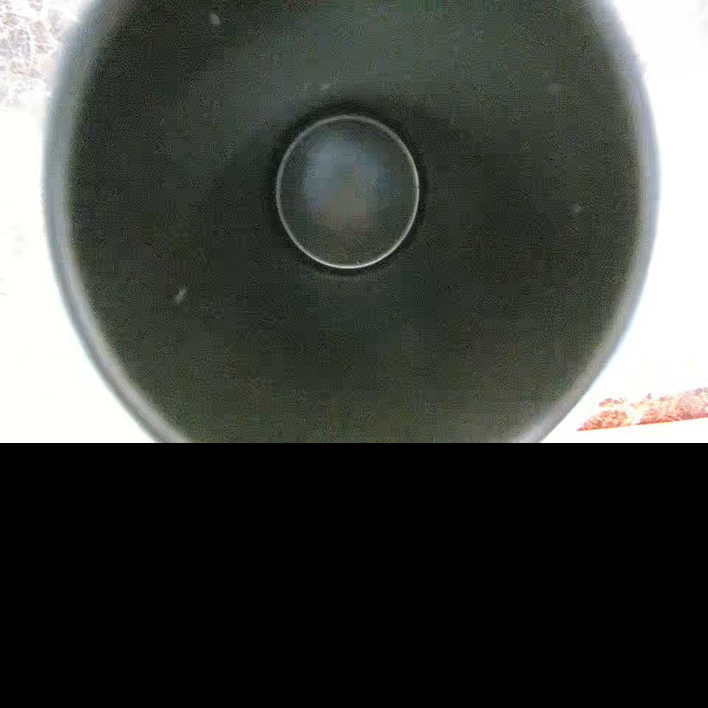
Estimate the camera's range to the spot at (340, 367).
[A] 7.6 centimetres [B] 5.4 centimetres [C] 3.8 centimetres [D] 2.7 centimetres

A

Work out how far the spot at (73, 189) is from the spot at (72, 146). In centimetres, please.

0.8 centimetres

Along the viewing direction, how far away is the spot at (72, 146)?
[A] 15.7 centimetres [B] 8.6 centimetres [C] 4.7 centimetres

C

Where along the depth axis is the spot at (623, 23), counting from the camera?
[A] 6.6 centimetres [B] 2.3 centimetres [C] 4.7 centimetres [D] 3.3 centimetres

C

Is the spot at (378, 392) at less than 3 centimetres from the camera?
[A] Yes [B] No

B

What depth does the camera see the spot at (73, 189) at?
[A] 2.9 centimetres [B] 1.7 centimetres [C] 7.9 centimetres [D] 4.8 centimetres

D

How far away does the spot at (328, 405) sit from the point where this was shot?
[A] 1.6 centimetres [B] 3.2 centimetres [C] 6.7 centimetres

C

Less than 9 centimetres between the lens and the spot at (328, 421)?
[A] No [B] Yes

B

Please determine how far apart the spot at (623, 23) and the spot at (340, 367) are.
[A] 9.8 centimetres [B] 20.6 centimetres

A

